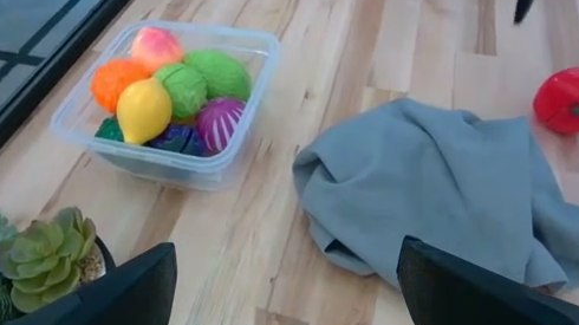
Two claims: the yellow lemon is to the left of the red toy apple, or the yellow lemon is to the right of the red toy apple, from the camera's view. Which direction appears in the false claim: right or left? right
To push the yellow lemon aside, should the gripper travel along the right or left part of the frame? left
Which thirds line could the grey cloth at pixel (430, 174) reach without crossing the centre of the frame: left or right? right
